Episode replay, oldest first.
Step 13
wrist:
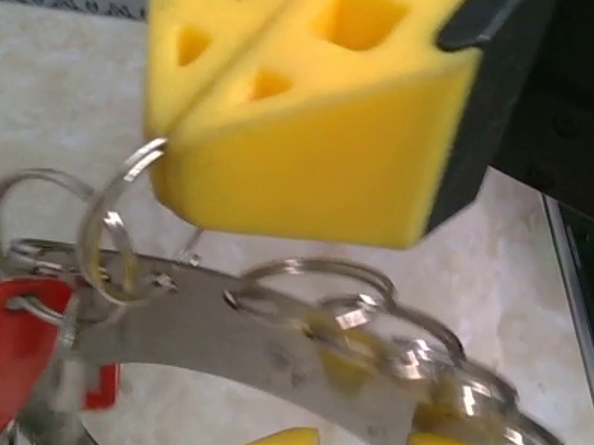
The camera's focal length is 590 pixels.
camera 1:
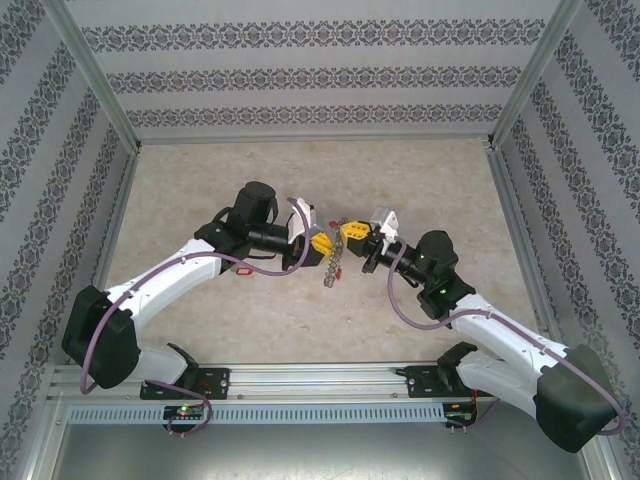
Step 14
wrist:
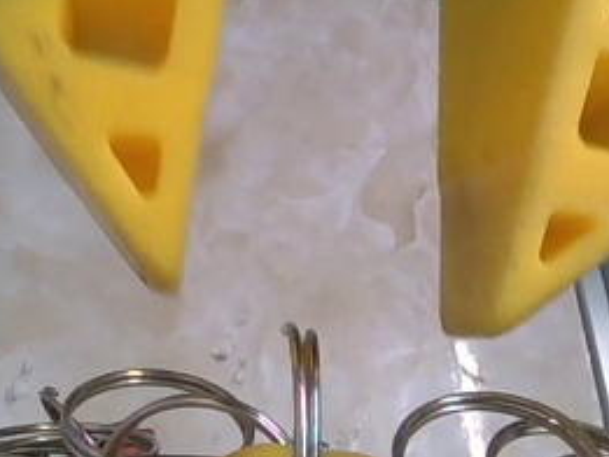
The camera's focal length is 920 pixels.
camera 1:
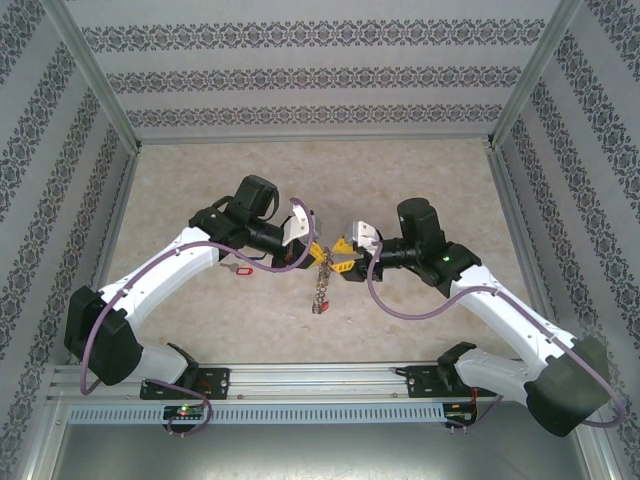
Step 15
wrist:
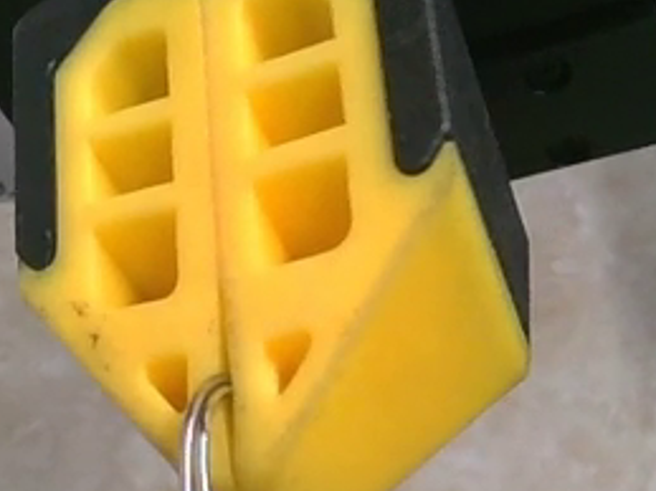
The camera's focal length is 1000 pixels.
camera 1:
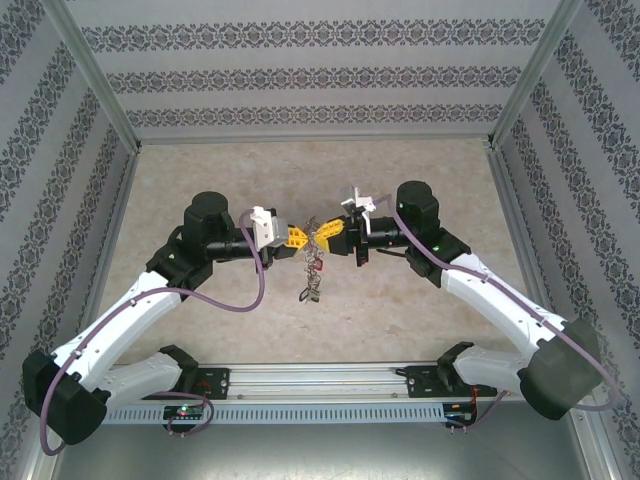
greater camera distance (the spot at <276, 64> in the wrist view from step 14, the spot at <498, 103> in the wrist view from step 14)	spot at <276, 64> in the wrist view from step 14
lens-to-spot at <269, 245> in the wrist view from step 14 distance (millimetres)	366
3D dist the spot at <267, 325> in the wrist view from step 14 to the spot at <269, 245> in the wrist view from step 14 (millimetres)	34
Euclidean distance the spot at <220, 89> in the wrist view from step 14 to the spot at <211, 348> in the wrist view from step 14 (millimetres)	120
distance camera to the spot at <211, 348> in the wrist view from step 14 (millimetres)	340
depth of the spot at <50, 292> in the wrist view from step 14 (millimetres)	341
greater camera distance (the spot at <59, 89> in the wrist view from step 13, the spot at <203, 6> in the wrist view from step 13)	spot at <59, 89> in the wrist view from step 13
